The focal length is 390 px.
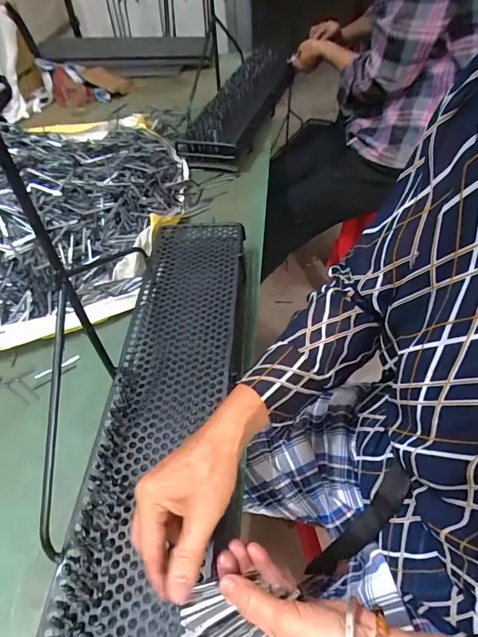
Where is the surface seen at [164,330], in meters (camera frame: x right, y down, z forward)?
(-0.102, 0.018, 0.530)

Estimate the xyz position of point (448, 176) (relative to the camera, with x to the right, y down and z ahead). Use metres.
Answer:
(0.145, -0.098, 0.278)

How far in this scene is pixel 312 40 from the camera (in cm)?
112.2

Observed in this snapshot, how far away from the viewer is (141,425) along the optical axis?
0.43 meters

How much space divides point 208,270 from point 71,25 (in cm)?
248.4

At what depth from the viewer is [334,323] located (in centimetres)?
38.4

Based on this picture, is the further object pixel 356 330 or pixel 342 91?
pixel 342 91

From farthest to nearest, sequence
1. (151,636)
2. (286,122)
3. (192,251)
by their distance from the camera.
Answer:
(286,122) → (192,251) → (151,636)

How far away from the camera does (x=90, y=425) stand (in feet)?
1.67

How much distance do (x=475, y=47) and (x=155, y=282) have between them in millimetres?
840

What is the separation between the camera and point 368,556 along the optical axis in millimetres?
422

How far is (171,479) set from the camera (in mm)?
295

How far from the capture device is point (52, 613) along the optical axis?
31.8cm

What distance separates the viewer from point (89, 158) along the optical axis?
0.88m

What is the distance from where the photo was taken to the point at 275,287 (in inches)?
59.59

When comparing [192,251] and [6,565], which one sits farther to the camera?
[192,251]

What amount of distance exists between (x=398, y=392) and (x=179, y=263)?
396 millimetres

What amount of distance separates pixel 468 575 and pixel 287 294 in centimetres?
125.1

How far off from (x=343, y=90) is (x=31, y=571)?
1168 millimetres

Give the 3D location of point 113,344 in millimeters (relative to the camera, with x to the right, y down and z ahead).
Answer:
(-201, 43, 621)

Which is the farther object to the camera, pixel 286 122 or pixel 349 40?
pixel 286 122

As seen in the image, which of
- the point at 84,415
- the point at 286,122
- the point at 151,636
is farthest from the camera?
the point at 286,122

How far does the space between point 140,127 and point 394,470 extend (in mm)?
1050
